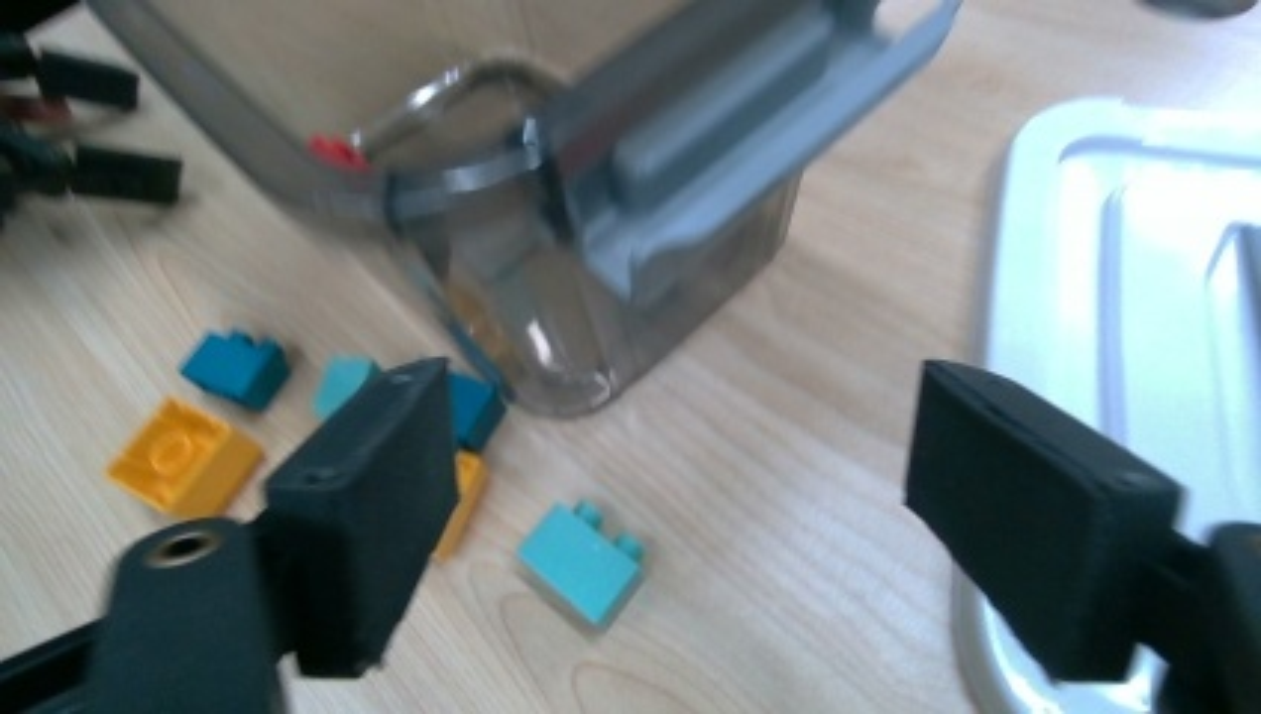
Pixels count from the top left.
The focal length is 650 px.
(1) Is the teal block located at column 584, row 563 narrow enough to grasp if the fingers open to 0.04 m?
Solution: yes
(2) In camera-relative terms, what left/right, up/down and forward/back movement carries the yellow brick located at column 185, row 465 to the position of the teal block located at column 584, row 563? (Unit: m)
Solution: 0.130 to the right, then 0.022 down, then 0.028 back
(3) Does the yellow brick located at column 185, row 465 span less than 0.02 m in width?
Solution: no
